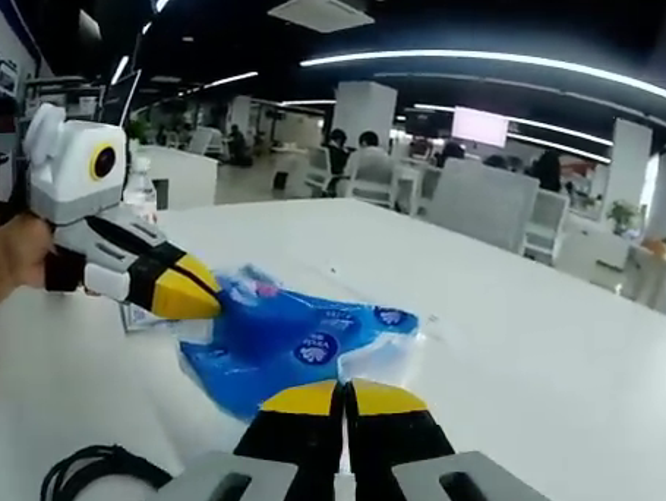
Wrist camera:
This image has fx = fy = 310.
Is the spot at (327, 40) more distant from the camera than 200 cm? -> yes
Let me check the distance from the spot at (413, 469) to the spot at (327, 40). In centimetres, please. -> Roughly 500 cm in a straight line.
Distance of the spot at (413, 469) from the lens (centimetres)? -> The camera is 6 cm from the spot at (413, 469).
